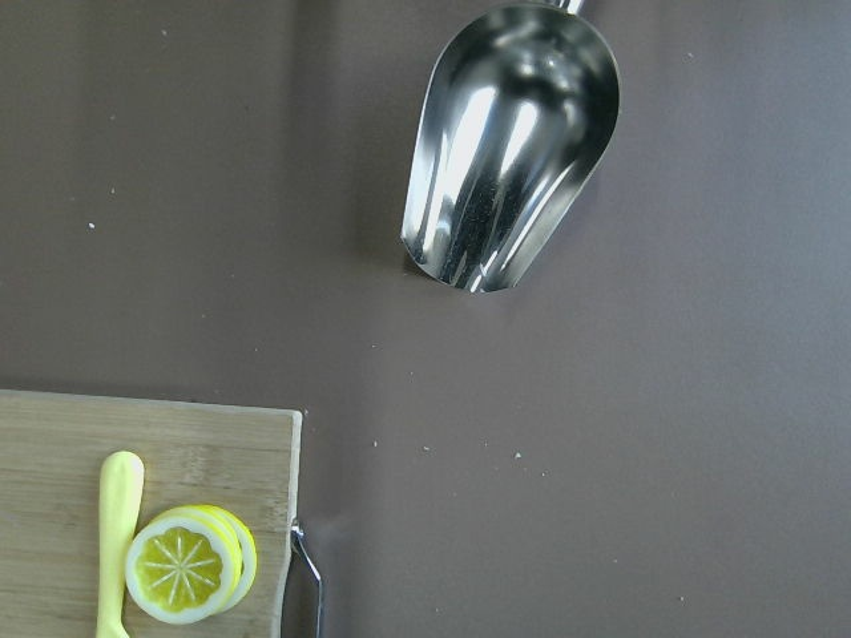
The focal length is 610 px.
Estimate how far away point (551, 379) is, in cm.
34.8
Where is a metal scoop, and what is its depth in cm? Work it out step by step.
Location: (519, 118)
Endpoints: (421, 117), (594, 165)
Apparent size = sqrt((594 - 421)^2 + (165 - 117)^2) = 180 px
True size ≈ 9.3 cm
Depth = focal length * true size / apparent size = 610 * 9.3 / 180 = 31.5 cm
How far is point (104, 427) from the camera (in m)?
0.337
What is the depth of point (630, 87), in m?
0.348
